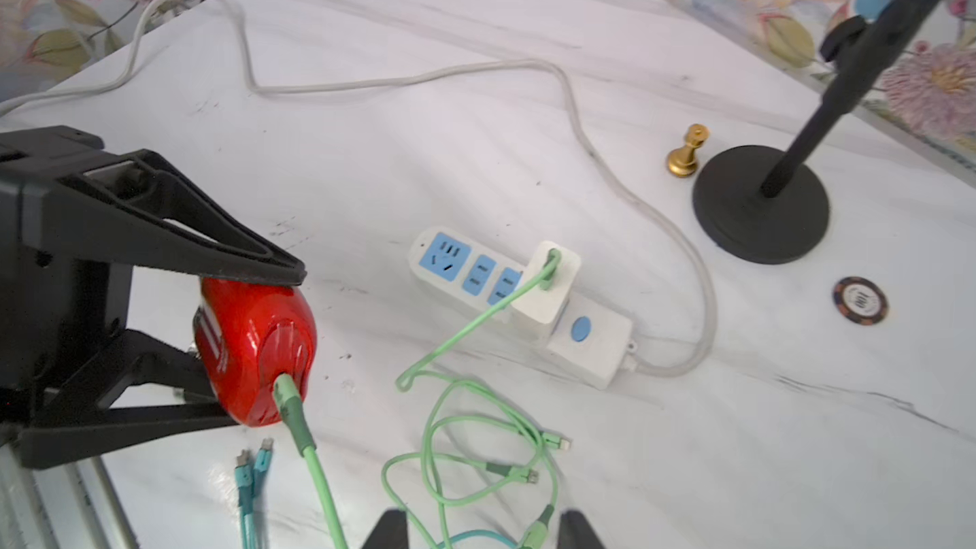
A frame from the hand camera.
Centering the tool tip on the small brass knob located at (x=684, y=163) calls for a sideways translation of 18.6 centimeters right.
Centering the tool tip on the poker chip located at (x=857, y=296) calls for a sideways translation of 30.8 centimeters right.
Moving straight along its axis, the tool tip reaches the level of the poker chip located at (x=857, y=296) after 27.3 centimeters.
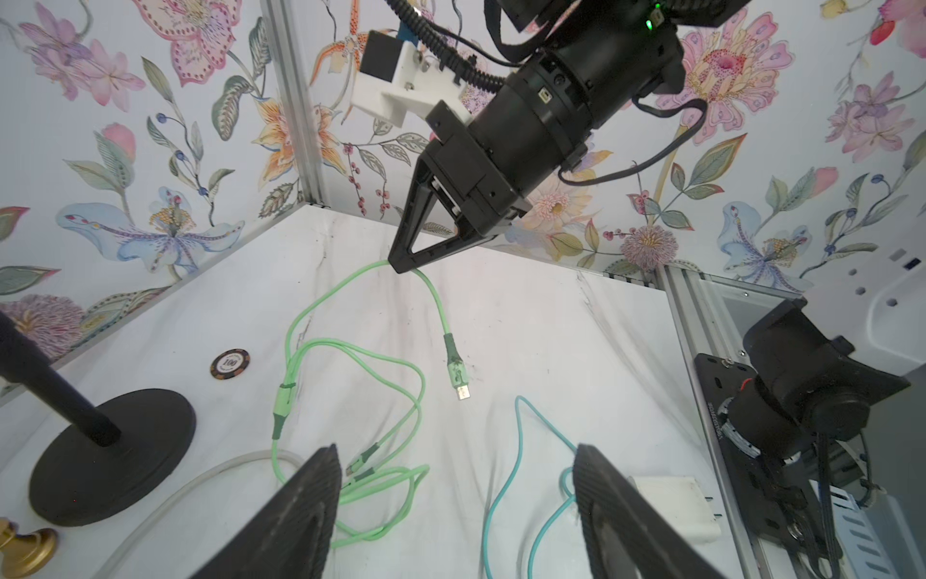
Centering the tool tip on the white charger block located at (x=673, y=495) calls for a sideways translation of 19.0 centimeters right.
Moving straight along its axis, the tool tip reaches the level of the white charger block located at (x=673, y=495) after 11.3 centimeters.
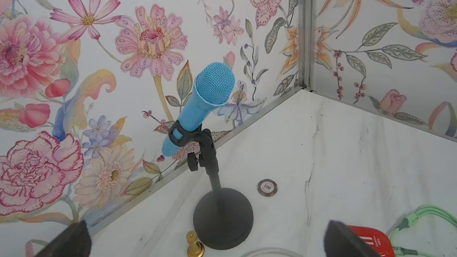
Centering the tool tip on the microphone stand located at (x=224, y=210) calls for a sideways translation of 3.0 centimeters right.
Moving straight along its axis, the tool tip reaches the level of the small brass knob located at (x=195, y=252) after 19.4 centimeters.
